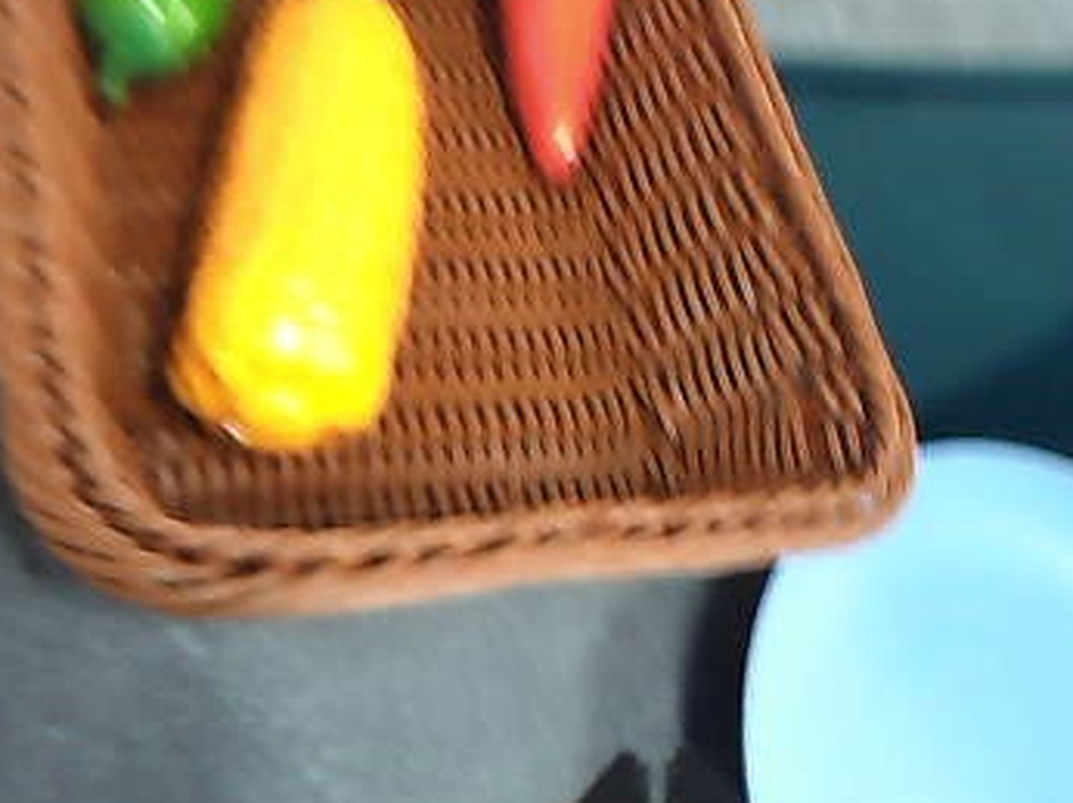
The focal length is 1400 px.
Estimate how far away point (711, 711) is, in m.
0.351
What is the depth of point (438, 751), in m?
0.315
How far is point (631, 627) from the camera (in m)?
0.353
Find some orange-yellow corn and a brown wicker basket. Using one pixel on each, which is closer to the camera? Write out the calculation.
Orange-yellow corn: pixel (286, 339), depth ≈ 28.2 cm
Brown wicker basket: pixel (646, 379), depth ≈ 37.5 cm
Depths: 28.2 < 37.5
Closer: orange-yellow corn
